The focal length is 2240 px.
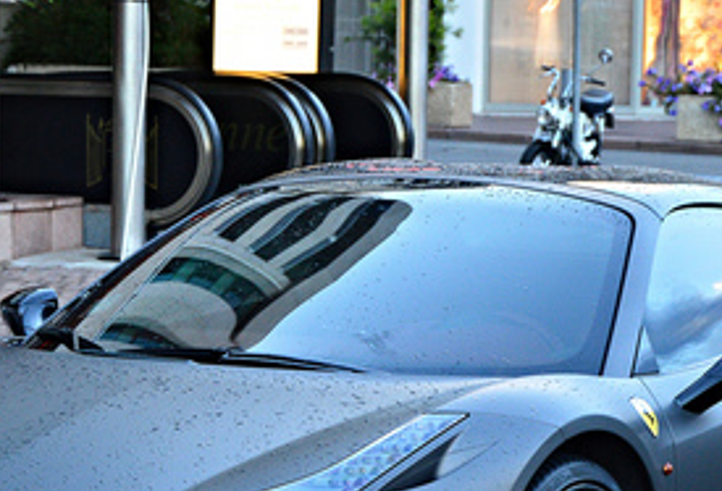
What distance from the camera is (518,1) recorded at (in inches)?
1511

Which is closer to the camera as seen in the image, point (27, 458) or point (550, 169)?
point (27, 458)

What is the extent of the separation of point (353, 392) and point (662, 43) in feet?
111

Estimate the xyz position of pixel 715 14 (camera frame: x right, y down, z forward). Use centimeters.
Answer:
(595, -387, 3778)

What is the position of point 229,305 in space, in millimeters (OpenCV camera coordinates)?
(-307, 141, 5240)

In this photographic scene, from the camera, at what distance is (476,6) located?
3825 centimetres

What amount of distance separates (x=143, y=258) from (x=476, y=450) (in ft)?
5.18

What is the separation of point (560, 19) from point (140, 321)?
3369 centimetres

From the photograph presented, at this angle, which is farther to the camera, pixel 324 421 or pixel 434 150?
pixel 434 150

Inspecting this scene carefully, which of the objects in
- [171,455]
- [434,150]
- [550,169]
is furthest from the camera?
[434,150]

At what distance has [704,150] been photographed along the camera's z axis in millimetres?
28781

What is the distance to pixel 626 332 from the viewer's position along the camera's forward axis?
502 centimetres

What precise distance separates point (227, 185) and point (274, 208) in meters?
10.3

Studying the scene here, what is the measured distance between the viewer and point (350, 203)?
5.52 meters

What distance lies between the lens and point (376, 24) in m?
34.6

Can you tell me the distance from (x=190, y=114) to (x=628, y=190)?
9.31m

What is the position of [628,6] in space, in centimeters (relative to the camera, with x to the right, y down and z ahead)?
(453, -404, 3814)

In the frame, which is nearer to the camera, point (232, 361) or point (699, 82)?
point (232, 361)

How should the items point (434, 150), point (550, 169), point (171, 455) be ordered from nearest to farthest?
1. point (171, 455)
2. point (550, 169)
3. point (434, 150)

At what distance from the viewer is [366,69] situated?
37713 millimetres

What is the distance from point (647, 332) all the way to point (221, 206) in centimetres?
132

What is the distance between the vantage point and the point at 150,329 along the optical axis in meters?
5.23

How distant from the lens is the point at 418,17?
53.2 feet
